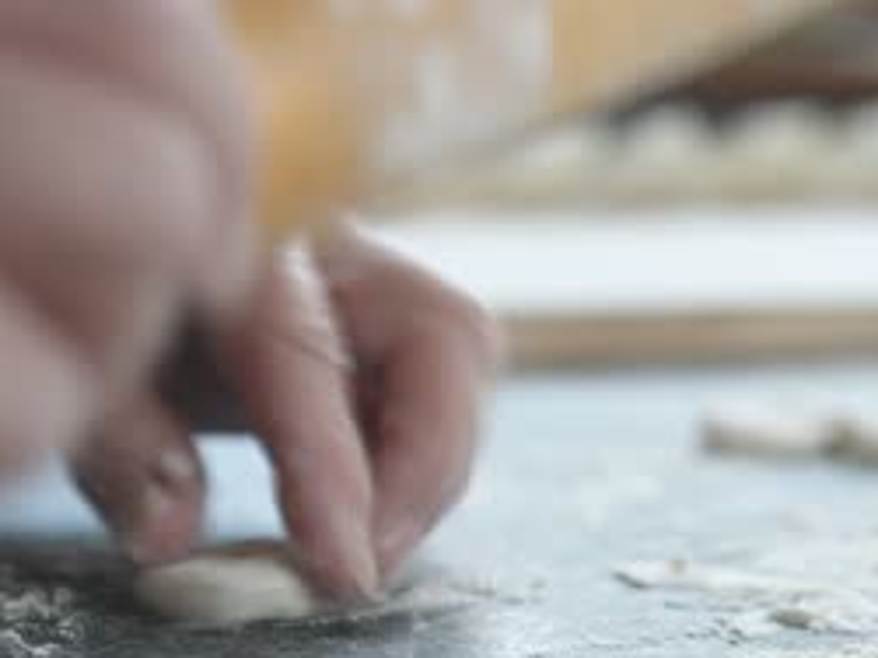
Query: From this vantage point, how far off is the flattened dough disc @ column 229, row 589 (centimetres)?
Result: 79.5 centimeters
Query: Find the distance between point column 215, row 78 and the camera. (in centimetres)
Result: 61.2 centimeters
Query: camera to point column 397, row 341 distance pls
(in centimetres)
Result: 85.3 centimeters
